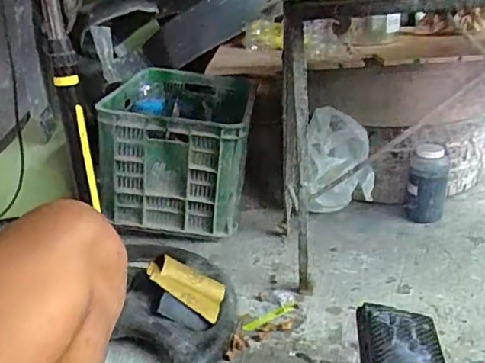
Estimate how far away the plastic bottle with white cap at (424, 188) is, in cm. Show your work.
Endpoints: (432, 143), (422, 223)
True size ~ 20.3 cm
Size in the image = sqrt((432 - 422)**2 + (223 - 143)**2) = 81 px
Focal length ~ 510 px
Distance = focal length * true size / size in the image = 510 * 20.3 / 81 = 127.8 cm
